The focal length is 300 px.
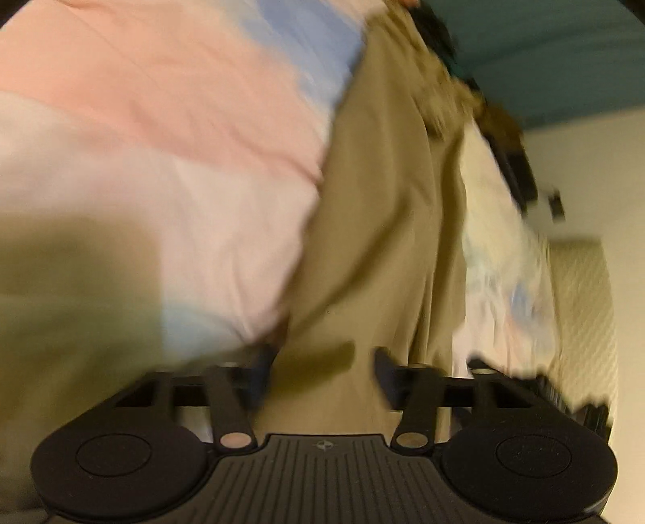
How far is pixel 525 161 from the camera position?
4.762 feet

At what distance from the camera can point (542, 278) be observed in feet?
3.492

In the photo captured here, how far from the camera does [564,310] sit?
1.144 m

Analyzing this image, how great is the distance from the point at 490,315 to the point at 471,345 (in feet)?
0.346

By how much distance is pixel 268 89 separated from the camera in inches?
6.60

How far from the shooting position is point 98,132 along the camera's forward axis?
92 mm

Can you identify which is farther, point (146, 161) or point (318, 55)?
point (318, 55)

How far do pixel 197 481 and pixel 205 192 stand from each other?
0.126 metres

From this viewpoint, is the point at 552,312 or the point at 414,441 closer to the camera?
the point at 414,441

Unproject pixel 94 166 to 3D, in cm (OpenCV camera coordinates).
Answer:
(-9.8, -4.8, 9.1)

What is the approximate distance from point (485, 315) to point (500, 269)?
0.277m

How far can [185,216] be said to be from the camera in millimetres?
126

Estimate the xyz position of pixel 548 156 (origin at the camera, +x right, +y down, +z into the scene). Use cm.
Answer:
(150.2, -84.3, 149.5)

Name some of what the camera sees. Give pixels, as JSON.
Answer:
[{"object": "pastel bedspread", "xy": [169, 132]}]

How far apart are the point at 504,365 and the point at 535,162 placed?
5.775ft

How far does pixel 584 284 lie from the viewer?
1099 mm

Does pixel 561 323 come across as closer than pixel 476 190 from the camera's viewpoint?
No

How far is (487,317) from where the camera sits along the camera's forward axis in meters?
0.419
